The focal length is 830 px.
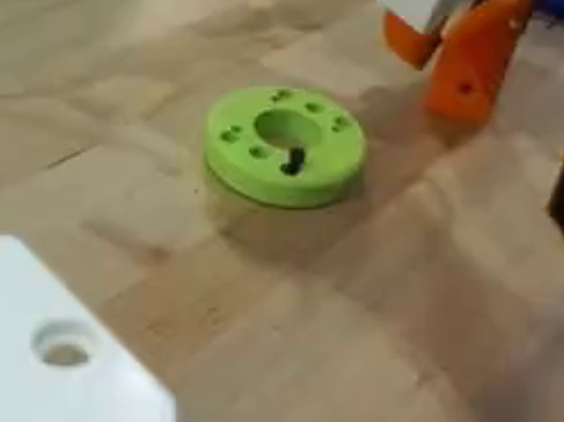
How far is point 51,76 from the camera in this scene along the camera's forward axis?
49.3 cm

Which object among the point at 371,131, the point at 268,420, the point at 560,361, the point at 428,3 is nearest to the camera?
the point at 268,420

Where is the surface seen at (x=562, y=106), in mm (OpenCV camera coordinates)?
(180, -69, 567)

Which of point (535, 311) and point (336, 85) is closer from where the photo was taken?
point (535, 311)

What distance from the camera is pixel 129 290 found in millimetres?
375

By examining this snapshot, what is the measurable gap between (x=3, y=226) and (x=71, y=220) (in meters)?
0.033

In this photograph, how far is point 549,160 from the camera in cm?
51.5

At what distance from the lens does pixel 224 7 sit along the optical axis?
1.951 ft

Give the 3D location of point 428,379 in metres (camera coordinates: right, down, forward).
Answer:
(0.061, 0.071, 0.372)

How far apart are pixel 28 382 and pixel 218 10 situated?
515mm

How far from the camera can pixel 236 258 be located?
404 mm

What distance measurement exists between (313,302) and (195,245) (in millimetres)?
63

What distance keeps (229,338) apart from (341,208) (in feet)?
0.365

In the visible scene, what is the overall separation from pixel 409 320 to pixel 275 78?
0.202 meters

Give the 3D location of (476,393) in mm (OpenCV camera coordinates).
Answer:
(80, 76, 371)

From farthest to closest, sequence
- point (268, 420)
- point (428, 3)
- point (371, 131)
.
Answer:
point (371, 131), point (428, 3), point (268, 420)

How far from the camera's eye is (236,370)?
1.165ft

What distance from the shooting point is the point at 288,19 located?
598 millimetres

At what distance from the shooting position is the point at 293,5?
615mm

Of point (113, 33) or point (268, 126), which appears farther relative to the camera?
point (113, 33)

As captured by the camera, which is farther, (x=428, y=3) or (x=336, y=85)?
(x=336, y=85)

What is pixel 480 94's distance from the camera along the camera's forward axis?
1.676 feet

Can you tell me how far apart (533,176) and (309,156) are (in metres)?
0.140
